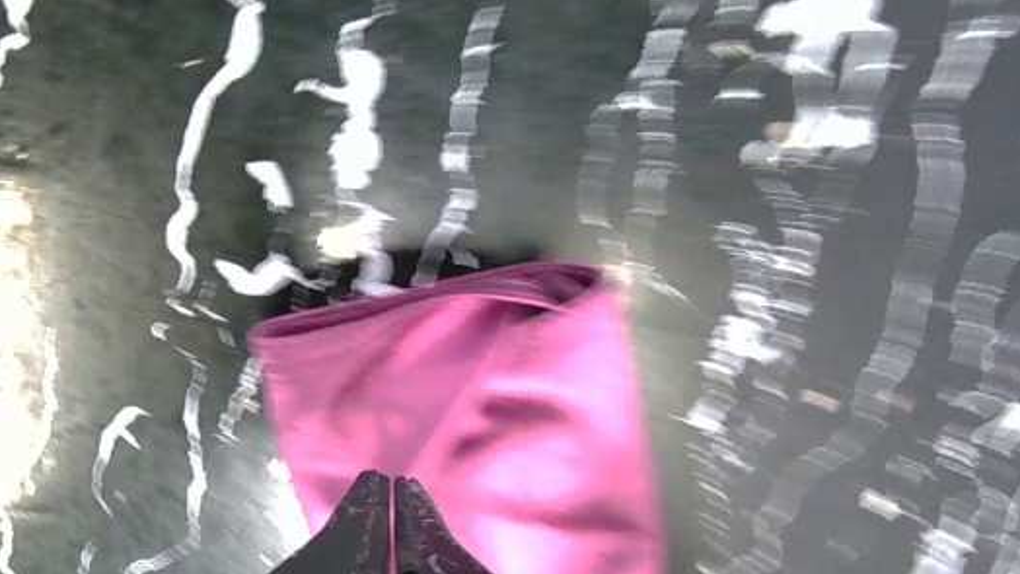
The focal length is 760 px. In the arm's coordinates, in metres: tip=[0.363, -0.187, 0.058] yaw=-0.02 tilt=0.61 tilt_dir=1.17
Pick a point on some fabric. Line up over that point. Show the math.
Fabric: at (483, 384)
Going straight down, the gripper lands at: (356, 427)
Gap right in the picture ~ 0.036 m
Gap up in the picture ~ 0.007 m
Picture right, in the arm's axes = (cos(yaw), sin(yaw)) = (cos(-0.02), sin(-0.02)) = (1.000, -0.020)
Picture up, in the arm's axes = (-sin(yaw), cos(yaw)) = (0.020, 1.000)
Move = gap right * picture right + gap up * picture up = 0.036 * (1.000, -0.020) + 0.007 * (0.020, 1.000) = (0.036, 0.006) m
Target = tip + move = (0.363, -0.187) + (0.036, 0.006) = (0.399, -0.181) m
Distance to move = sqrt(0.036**2 + 0.006**2) = 0.036 m
Lined up to begin with (within 0.02 m)? 0.036 >= 0.02, so no
